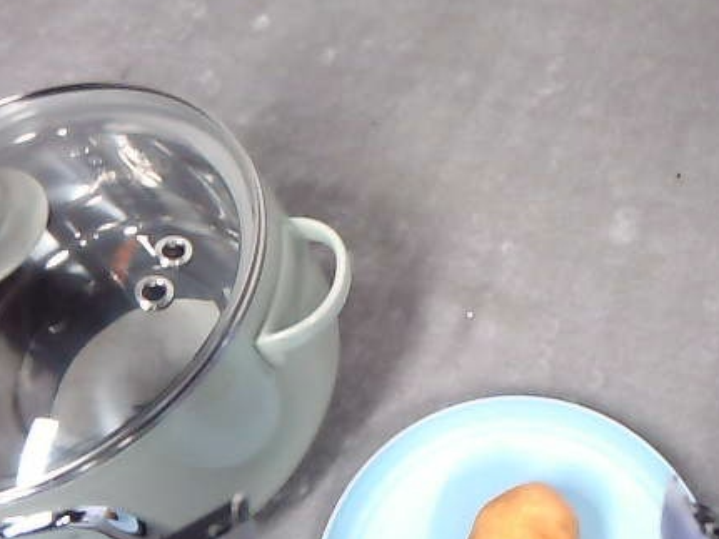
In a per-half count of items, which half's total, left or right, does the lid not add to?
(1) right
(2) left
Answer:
1
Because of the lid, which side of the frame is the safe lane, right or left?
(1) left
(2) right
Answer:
2
